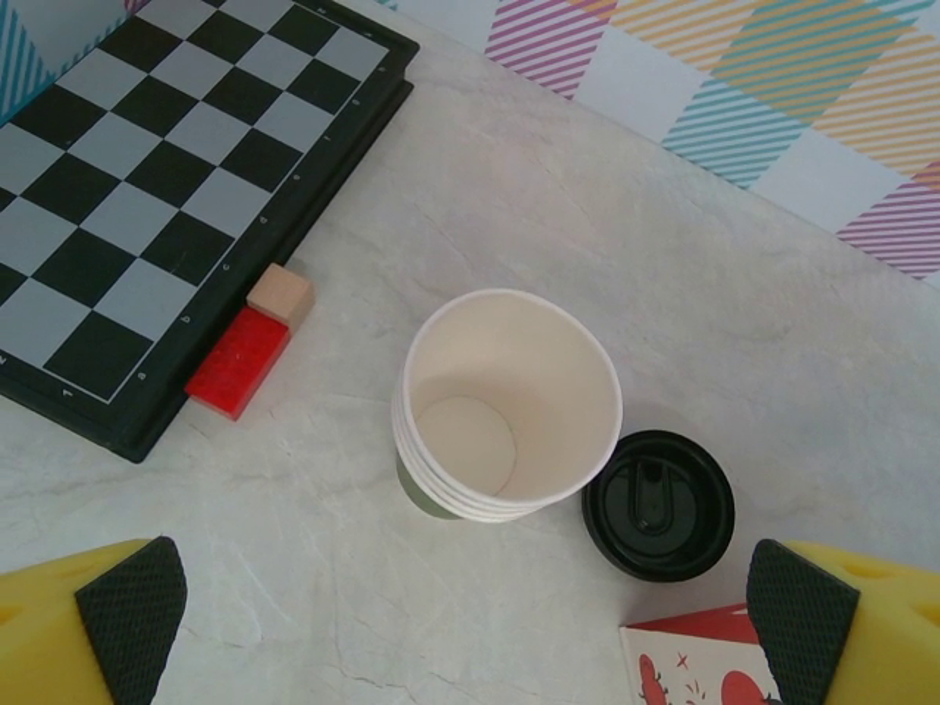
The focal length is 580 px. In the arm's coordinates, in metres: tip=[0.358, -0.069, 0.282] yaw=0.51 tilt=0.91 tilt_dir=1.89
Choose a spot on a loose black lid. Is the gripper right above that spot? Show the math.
Loose black lid: pixel (658, 504)
Where the gripper would land: (357, 606)
Gap right in the picture ≈ 0.182 m
Gap up in the picture ≈ 0.059 m
Picture right, in the arm's axes = (cos(yaw), sin(yaw)) = (cos(0.51), sin(0.51)) = (0.873, 0.488)
Picture up, in the arm's axes = (-sin(yaw), cos(yaw)) = (-0.488, 0.873)
Move = gap right × picture right + gap up × picture up = 0.182 × (0.873, 0.488) + 0.059 × (-0.488, 0.873) = (0.130, 0.140) m
New position = tip + move = (0.358, -0.069) + (0.130, 0.140) = (0.488, 0.071) m
Length of the move = √(0.130² + 0.140²) = 0.191 m
Lined up (within 0.02 m)? 0.191 ≥ 0.02, so no
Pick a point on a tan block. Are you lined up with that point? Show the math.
Tan block: pixel (279, 291)
Where the gripper would land: (357, 606)
Gap right in the picture ≈ -0.062 m
Gap up in the picture ≈ 0.179 m
Picture right, in the arm's axes = (cos(yaw), sin(yaw)) = (cos(0.51), sin(0.51)) = (0.873, 0.488)
Picture up, in the arm's axes = (-sin(yaw), cos(yaw)) = (-0.488, 0.873)
Move = gap right × picture right + gap up × picture up = -0.062 × (0.873, 0.488) + 0.179 × (-0.488, 0.873) = (-0.141, 0.126) m
New position = tip + move = (0.358, -0.069) + (-0.141, 0.126) = (0.217, 0.057) m
Length of the move = √((-0.141)² + 0.126²) = 0.189 m
Lined up (within 0.02 m)? 0.189 ≥ 0.02, so no
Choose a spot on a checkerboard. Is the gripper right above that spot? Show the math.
Checkerboard: pixel (132, 191)
Where the gripper would land: (357, 606)
Gap right in the picture ≈ -0.155 m
Gap up in the picture ≈ 0.232 m
Picture right, in the arm's axes = (cos(yaw), sin(yaw)) = (cos(0.51), sin(0.51)) = (0.873, 0.488)
Picture up, in the arm's axes = (-sin(yaw), cos(yaw)) = (-0.488, 0.873)
Move = gap right × picture right + gap up × picture up = -0.155 × (0.873, 0.488) + 0.232 × (-0.488, 0.873) = (-0.249, 0.127) m
New position = tip + move = (0.358, -0.069) + (-0.249, 0.127) = (0.109, 0.058) m
Length of the move = √((-0.249)² + 0.127²) = 0.280 m
Lined up (within 0.02 m)? 0.280 ≥ 0.02, so no
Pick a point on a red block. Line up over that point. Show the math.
Red block: pixel (238, 363)
Where the gripper would land: (357, 606)
Gap right in the picture ≈ -0.081 m
Gap up in the picture ≈ 0.134 m
Picture right, in the arm's axes = (cos(yaw), sin(yaw)) = (cos(0.51), sin(0.51)) = (0.873, 0.488)
Picture up, in the arm's axes = (-sin(yaw), cos(yaw)) = (-0.488, 0.873)
Move = gap right × picture right + gap up × picture up = -0.081 × (0.873, 0.488) + 0.134 × (-0.488, 0.873) = (-0.136, 0.077) m
New position = tip + move = (0.358, -0.069) + (-0.136, 0.077) = (0.222, 0.008) m
Length of the move = √((-0.136)² + 0.077²) = 0.156 m
Lined up to begin with (within 0.02 m)? 0.156 ≥ 0.02, so no
